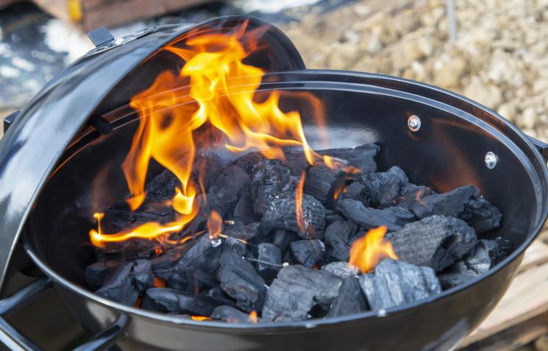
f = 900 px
Q: What is the true length of the flame at (201, 110), not its size in pixels in cm?
A: It measures roughly 26.3 cm.
Q: Which is the more distant of the burning charcoal at (433, 241) and the flame at (201, 110)?
A: The flame, by depth.
Q: Measured side to side, is the flame at (201, 110) larger than 42 cm? Reply YES or NO.
A: NO.
